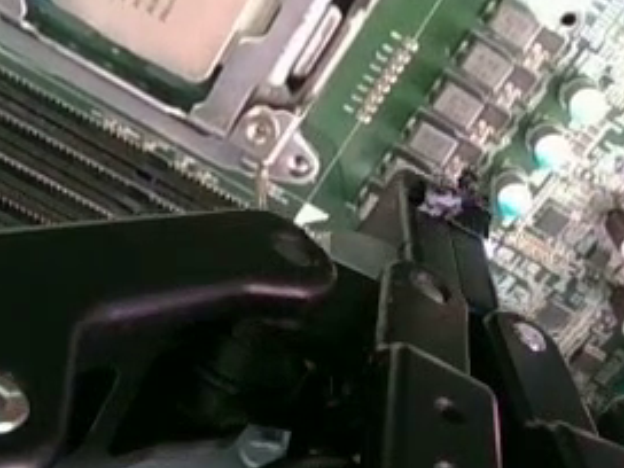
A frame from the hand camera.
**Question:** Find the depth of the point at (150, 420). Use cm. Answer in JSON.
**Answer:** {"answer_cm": 10.3}

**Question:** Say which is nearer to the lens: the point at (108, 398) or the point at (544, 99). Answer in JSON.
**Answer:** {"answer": "point at (108, 398)"}

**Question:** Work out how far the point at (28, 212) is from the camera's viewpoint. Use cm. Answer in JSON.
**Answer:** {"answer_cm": 22.4}

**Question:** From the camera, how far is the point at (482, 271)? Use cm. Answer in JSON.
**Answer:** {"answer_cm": 14.4}

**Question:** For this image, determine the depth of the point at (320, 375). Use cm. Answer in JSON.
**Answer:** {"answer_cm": 11.3}

